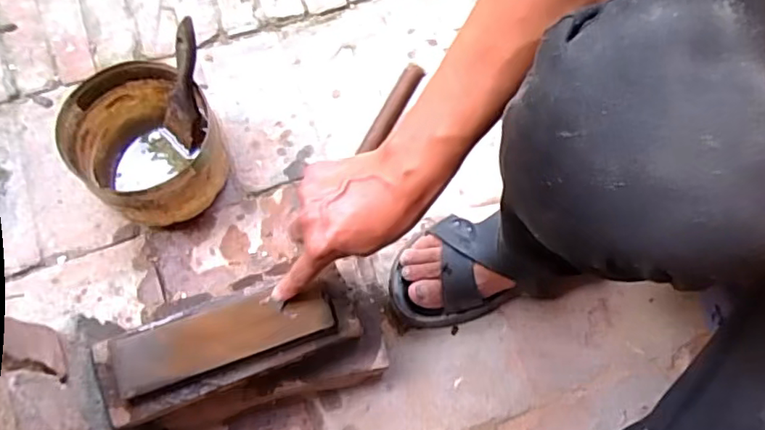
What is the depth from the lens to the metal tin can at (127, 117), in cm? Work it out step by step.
Edges: (56, 143), (225, 143)
Actual span parallel to the image plane: about 19.1 cm
Apparent span = 225 - 56 = 169 px
Focal length: about 580 px
Distance = focal length * actual span / apparent span = 580 * 19.1 / 169 = 65.6 cm
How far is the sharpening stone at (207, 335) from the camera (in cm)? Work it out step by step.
Edges: (112, 372), (328, 301)
Actual span parallel to the image plane: about 21.1 cm
Apparent span = sqrt((328 - 112)^2 + (372 - 301)^2) = 227 px
Distance = focal length * actual span / apparent span = 580 * 21.1 / 227 = 53.9 cm
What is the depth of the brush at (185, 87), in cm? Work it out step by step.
Edges: (179, 23), (195, 151)
Actual span parallel to the image plane: about 13.7 cm
Apparent span = sqrt((195 - 179)^2 + (151 - 23)^2) = 129 px
Distance = focal length * actual span / apparent span = 580 * 13.7 / 129 = 61.6 cm
